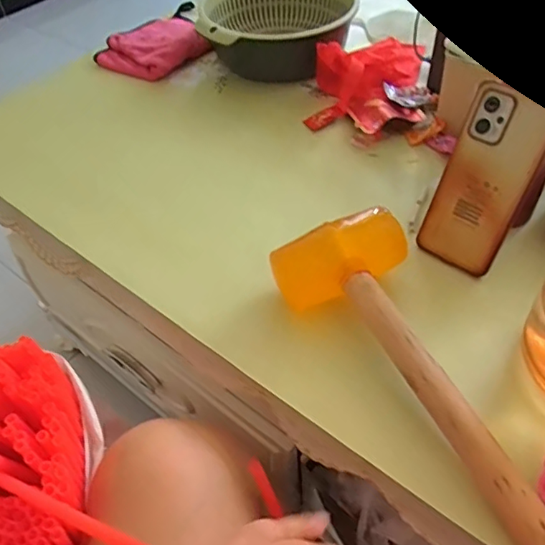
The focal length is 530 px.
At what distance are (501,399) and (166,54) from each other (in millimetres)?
664

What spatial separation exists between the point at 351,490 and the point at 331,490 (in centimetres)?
2.6

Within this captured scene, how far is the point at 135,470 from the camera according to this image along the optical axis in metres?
0.391

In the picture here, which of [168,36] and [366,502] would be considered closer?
[366,502]

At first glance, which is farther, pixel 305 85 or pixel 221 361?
pixel 305 85

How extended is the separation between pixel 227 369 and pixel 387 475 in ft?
0.549

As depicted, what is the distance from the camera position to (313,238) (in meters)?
0.471

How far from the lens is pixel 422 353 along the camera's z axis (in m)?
0.410

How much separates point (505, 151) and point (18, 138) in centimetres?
63.3

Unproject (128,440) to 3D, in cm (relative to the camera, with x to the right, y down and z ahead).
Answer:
(-11.6, 13.4, 42.5)

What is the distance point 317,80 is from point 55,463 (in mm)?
604

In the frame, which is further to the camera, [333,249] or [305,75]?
[305,75]

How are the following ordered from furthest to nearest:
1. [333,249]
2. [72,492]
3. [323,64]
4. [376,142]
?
1. [323,64]
2. [376,142]
3. [333,249]
4. [72,492]

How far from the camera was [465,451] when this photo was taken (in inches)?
14.56

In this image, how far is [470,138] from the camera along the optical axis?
0.484 meters

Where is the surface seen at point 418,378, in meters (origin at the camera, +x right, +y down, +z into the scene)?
(0.111, 0.081, 0.406)

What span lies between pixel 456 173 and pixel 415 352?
0.187 meters

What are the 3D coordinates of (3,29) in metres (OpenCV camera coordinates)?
(-1.067, -0.965, 2.109)

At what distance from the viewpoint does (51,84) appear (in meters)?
0.749

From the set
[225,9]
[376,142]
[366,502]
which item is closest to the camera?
[366,502]

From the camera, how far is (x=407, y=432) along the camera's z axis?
0.425 metres

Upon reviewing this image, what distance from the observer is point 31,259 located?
2.752 feet

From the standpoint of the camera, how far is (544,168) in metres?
0.521
